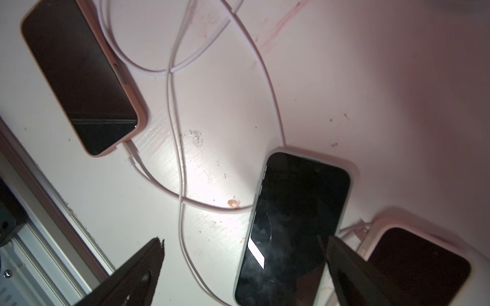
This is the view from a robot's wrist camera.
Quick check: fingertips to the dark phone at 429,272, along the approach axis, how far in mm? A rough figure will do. 21 mm.
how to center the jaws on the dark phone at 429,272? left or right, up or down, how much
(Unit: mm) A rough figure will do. Right 151 mm / down 57 mm.
